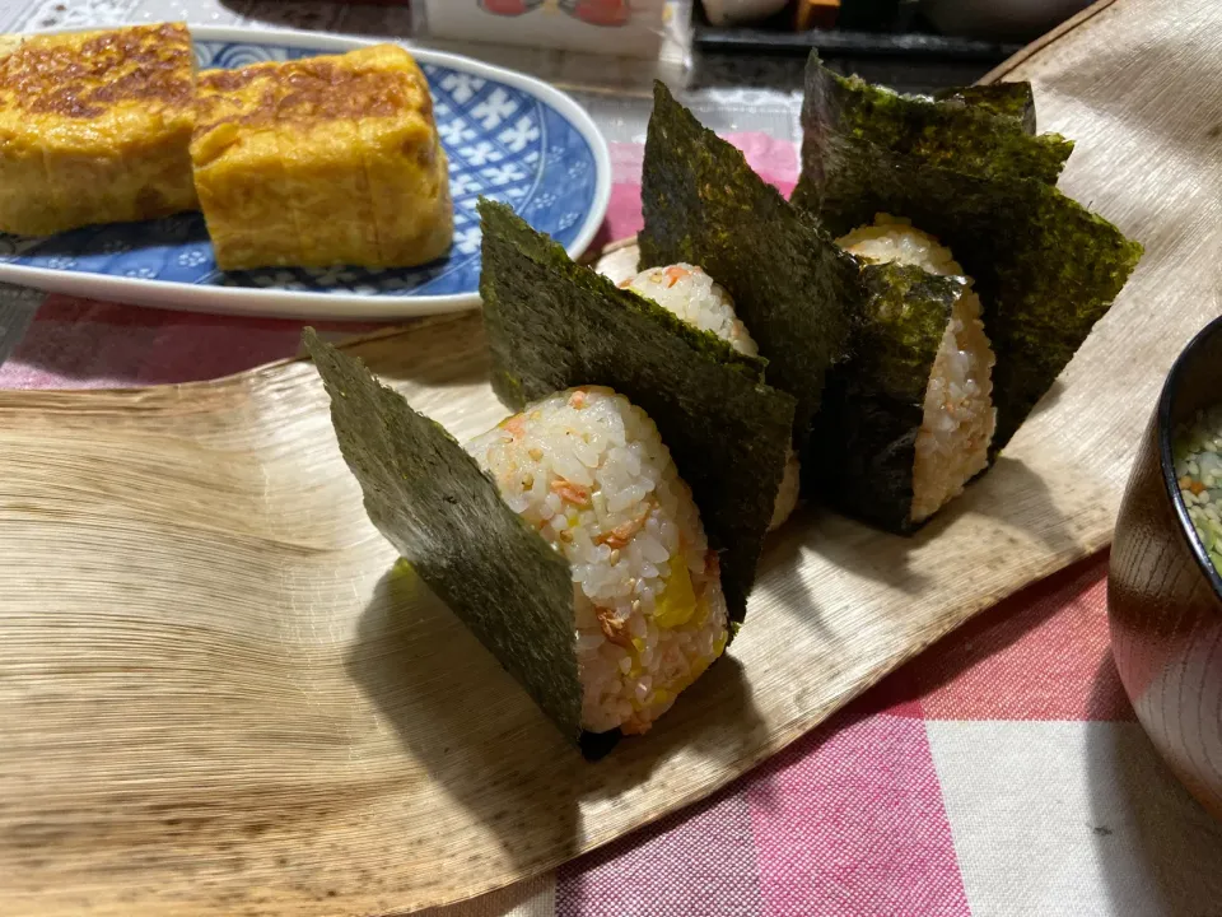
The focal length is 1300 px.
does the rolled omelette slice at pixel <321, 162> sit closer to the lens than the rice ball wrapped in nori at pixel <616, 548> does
no
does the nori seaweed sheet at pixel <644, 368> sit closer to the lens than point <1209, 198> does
yes
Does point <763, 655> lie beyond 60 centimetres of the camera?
no
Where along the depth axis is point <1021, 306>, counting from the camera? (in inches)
approximately 12.2 inches
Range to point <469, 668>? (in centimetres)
approximately 28.9 centimetres
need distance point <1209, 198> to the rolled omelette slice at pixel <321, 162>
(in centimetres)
approximately 26.5 centimetres
